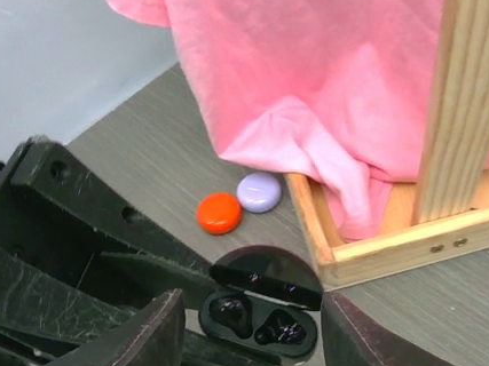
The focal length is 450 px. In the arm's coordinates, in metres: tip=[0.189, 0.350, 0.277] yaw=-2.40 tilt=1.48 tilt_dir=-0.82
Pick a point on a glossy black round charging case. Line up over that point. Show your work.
Glossy black round charging case: pixel (270, 287)
Spot straight below the gripper: (267, 336)
Offset right in the image ≈ 0.004 m
Offset up in the image ≈ 0.016 m
Image right, in the arm's axes = (cos(yaw), sin(yaw)) = (cos(-2.40), sin(-2.40)) = (-0.737, -0.675)
Image up, in the arm's axes = (-sin(yaw), cos(yaw)) = (0.675, -0.737)
Move = offset right * image right + offset up * image up = 0.004 * (-0.737, -0.675) + 0.016 * (0.675, -0.737) = (0.008, -0.014) m
New position = tip + move = (0.189, 0.350) + (0.008, -0.014) = (0.197, 0.336) m
Distance to move = sqrt(0.008^2 + (-0.014)^2) = 0.016 m
Lined up before moving (within 0.02 m)? 0.016 < 0.02, so yes
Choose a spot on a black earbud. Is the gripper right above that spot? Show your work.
Black earbud: pixel (230, 311)
Spot straight below the gripper: (267, 336)
Offset right in the image ≈ -0.012 m
Offset up in the image ≈ 0.009 m
Image right, in the arm's axes = (cos(yaw), sin(yaw)) = (cos(-2.40), sin(-2.40)) = (-0.737, -0.675)
Image up, in the arm's axes = (-sin(yaw), cos(yaw)) = (0.675, -0.737)
Move = offset right * image right + offset up * image up = -0.012 * (-0.737, -0.675) + 0.009 * (0.675, -0.737) = (0.015, 0.001) m
New position = tip + move = (0.189, 0.350) + (0.015, 0.001) = (0.204, 0.351) m
Distance to move = sqrt(0.015^2 + 0.001^2) = 0.015 m
Lined up (within 0.02 m)? 0.015 < 0.02, so yes
